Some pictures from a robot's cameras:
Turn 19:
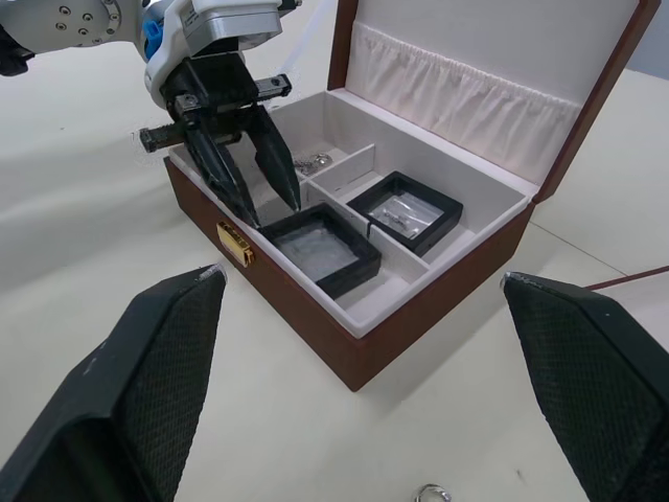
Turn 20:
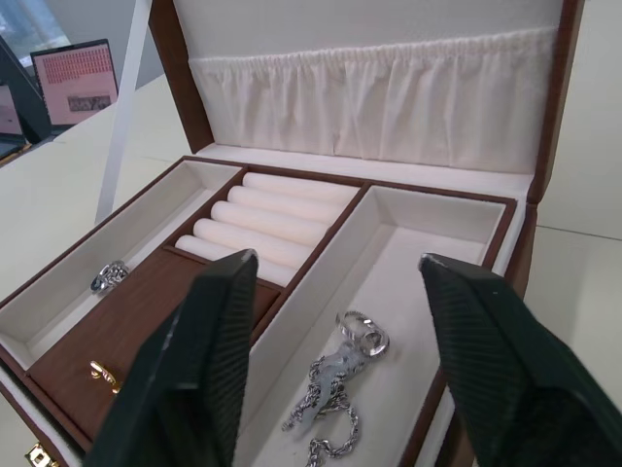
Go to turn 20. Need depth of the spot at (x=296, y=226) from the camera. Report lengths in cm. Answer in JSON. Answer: {"estimate_cm": 18.4}
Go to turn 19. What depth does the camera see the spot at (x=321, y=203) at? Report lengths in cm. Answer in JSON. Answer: {"estimate_cm": 32.4}
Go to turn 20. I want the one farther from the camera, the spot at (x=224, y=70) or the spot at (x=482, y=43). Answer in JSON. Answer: {"estimate": "spot at (x=224, y=70)"}
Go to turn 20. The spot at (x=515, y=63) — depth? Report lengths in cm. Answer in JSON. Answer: {"estimate_cm": 15.9}
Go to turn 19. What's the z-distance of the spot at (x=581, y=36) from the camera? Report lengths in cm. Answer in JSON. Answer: {"estimate_cm": 25.1}
